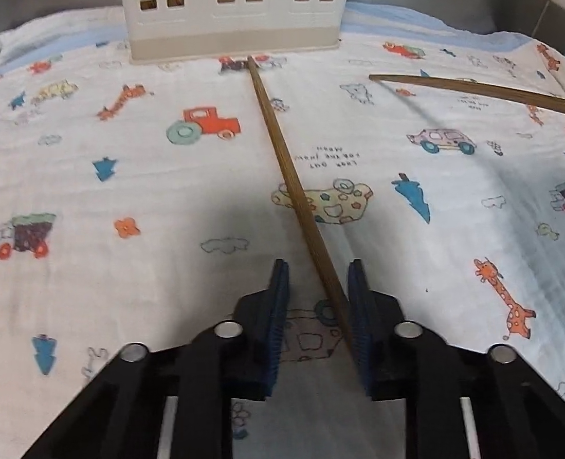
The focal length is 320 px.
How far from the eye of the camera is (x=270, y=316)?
0.09 m

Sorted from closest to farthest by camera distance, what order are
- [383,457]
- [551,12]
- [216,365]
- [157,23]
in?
[216,365]
[383,457]
[157,23]
[551,12]

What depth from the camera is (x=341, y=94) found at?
21.1 cm

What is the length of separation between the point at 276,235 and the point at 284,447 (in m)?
0.09

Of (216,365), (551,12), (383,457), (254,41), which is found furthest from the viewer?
(551,12)

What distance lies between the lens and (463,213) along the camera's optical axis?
161mm

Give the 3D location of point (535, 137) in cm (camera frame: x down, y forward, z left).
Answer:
(-7.8, 21.4, -23.3)

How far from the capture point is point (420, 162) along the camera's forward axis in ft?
0.59

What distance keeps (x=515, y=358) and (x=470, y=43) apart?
0.43 meters

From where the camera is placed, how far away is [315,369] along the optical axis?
0.12 metres

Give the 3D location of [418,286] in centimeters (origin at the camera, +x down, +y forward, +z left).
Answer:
(2.8, 13.7, -6.2)

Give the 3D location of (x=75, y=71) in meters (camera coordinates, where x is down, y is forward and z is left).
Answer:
(-0.131, 0.214, 0.193)

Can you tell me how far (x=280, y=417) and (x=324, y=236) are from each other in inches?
3.30

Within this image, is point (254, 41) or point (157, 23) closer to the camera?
point (157, 23)

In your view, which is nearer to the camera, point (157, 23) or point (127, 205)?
point (127, 205)

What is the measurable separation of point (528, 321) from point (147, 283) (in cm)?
19.0

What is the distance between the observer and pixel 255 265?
13.9 centimetres

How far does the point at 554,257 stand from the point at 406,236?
0.367 feet

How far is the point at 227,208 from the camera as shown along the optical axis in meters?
0.15

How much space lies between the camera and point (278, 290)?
10.1 centimetres

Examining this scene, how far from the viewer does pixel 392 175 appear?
171 millimetres

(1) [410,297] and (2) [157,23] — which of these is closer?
(1) [410,297]

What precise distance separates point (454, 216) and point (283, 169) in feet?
0.33
